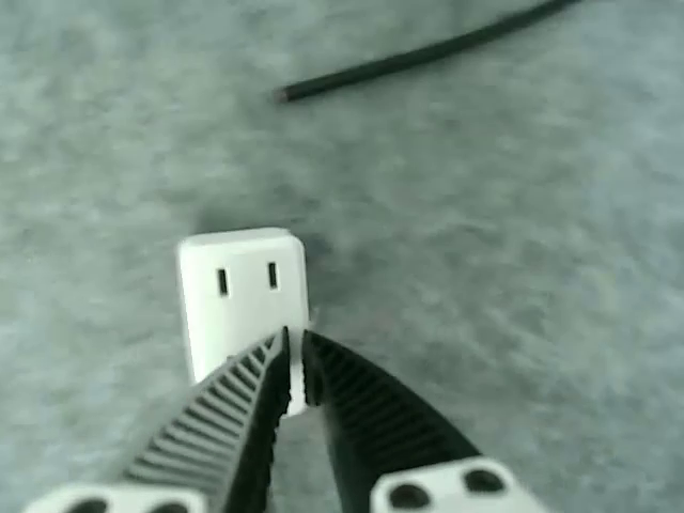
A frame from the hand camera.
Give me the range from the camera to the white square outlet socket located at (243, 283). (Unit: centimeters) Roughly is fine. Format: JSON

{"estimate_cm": 12}

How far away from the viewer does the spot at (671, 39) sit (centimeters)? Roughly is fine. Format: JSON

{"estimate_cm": 13}

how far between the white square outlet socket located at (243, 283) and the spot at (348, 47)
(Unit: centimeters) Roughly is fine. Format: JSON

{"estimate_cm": 7}

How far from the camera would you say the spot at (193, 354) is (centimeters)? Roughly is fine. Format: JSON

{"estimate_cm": 13}

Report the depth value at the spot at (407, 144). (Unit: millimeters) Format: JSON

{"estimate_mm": 133}

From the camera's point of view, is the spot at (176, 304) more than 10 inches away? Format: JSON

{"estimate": false}

